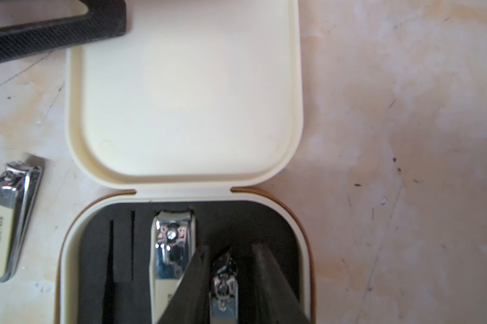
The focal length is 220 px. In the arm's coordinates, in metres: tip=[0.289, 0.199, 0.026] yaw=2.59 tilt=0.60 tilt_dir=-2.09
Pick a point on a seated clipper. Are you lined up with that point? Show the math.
Seated clipper: pixel (173, 245)
Where the gripper would land if it went straight down: (228, 263)
Offset right in the picture: about -0.025 m
Offset up in the picture: about 0.008 m
Picture right, in the arm's axes = (cos(yaw), sin(yaw)) = (cos(2.59), sin(2.59)) = (-0.852, 0.524)
Picture up, in the arm's axes = (-sin(yaw), cos(yaw)) = (-0.524, -0.852)
Move = offset right * picture right + offset up * picture up = -0.025 * (-0.852, 0.524) + 0.008 * (-0.524, -0.852) = (0.017, -0.020) m
Target = tip + move = (0.289, 0.199) + (0.017, -0.020) = (0.306, 0.179) m
Distance to move = sqrt(0.017^2 + (-0.020)^2) = 0.026 m
Lined up (within 0.02 m)? 0.026 >= 0.02, so no
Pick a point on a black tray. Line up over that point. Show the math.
Black tray: pixel (95, 253)
Where the gripper would land if it went straight down: (228, 263)
Offset right in the picture: about -0.065 m
Offset up in the picture: about 0.001 m
Picture right, in the arm's axes = (cos(yaw), sin(yaw)) = (cos(2.59), sin(2.59)) = (-0.852, 0.524)
Picture up, in the arm's axes = (-sin(yaw), cos(yaw)) = (-0.524, -0.852)
Move = offset right * picture right + offset up * picture up = -0.065 * (-0.852, 0.524) + 0.001 * (-0.524, -0.852) = (0.055, -0.035) m
Target = tip + move = (0.289, 0.199) + (0.055, -0.035) = (0.344, 0.164) m
Distance to move = sqrt(0.055^2 + (-0.035)^2) = 0.065 m
Lined up already (within 0.02 m)? 0.065 >= 0.02, so no
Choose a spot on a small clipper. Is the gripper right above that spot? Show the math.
Small clipper: pixel (224, 286)
Where the gripper would land if it went straight down: (228, 263)
Offset right in the picture: about -0.002 m
Offset up in the picture: about -0.008 m
Picture right, in the arm's axes = (cos(yaw), sin(yaw)) = (cos(2.59), sin(2.59)) = (-0.852, 0.524)
Picture up, in the arm's axes = (-sin(yaw), cos(yaw)) = (-0.524, -0.852)
Move = offset right * picture right + offset up * picture up = -0.002 * (-0.852, 0.524) + (-0.008) * (-0.524, -0.852) = (0.006, 0.006) m
Target = tip + move = (0.289, 0.199) + (0.006, 0.006) = (0.295, 0.205) m
Distance to move = sqrt(0.006^2 + 0.006^2) = 0.008 m
Lined up (within 0.02 m)? 0.008 < 0.02, so yes
